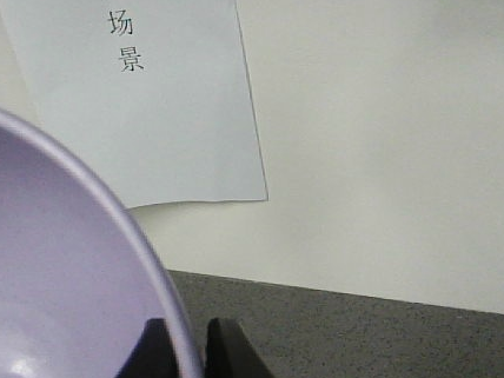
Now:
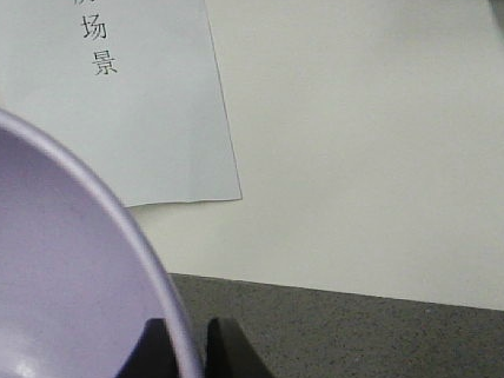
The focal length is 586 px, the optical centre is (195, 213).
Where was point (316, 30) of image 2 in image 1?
[349, 26]
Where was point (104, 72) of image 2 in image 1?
[130, 68]
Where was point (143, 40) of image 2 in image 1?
[170, 36]
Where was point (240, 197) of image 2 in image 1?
[266, 197]
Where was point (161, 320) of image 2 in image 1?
on the gripper
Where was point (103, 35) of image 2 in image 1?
[129, 31]
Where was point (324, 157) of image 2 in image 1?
[354, 157]
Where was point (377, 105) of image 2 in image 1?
[411, 104]
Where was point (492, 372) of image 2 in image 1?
out of view
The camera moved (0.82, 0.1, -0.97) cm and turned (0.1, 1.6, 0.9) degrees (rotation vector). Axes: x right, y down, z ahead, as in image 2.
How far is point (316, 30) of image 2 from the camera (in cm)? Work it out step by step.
Match in image 1: (349, 26)
Lens distortion: small
Without the rotation = (349, 26) rotated by (-0.1, -1.6, -0.9) degrees = (329, 26)
Disparity in x = 329 − 316 = 13 px
Pixels from centre = 329 − 195 = 134 px
Depth = (focal length × move right − pixels from centre × move ahead) / disparity = (586 × 0.82 − 134 × (-0.97)) / 13 = (480.52 − (-129.98)) / 13 = 610.5 / 13 = 47.0 cm
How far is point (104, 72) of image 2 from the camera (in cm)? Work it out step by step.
Match in image 1: (130, 68)
Lens distortion: small
Without the rotation = (130, 68) rotated by (-0.1, -1.6, -0.9) degrees = (111, 70)
Disparity in x = 111 − 104 = 7 px, too small to triangulate
Depth ≈ 56.0 cm
